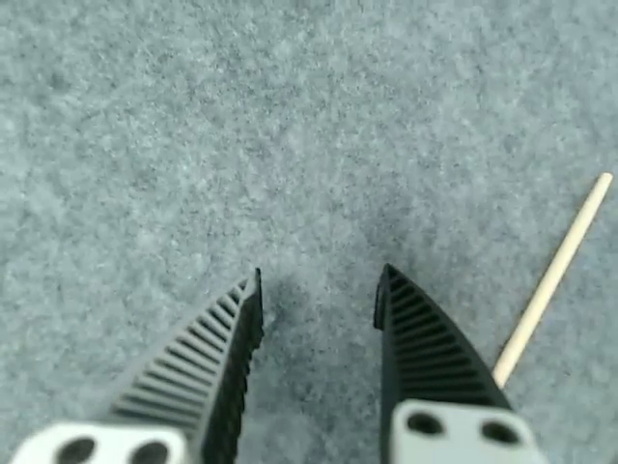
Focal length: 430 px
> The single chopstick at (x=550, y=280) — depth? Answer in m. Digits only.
0.175
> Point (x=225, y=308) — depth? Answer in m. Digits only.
0.112
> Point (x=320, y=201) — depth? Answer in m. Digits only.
0.157
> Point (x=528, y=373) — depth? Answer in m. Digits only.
0.174
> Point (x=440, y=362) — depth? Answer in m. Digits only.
0.093
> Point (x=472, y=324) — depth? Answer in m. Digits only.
0.169
